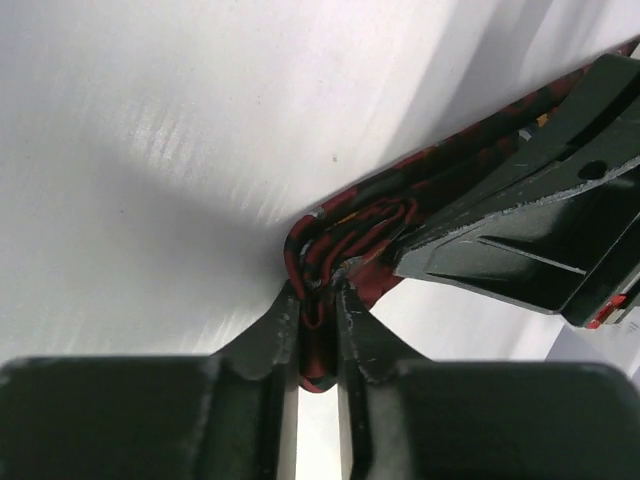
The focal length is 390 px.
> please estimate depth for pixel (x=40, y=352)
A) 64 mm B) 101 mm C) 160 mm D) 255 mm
B
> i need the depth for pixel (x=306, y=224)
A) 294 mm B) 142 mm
B
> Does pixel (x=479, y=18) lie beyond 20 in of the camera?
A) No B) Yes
A
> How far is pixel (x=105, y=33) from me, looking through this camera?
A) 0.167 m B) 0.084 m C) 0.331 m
B
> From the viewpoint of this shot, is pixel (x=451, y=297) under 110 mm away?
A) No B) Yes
A
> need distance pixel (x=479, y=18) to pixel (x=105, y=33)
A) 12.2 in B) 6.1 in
B
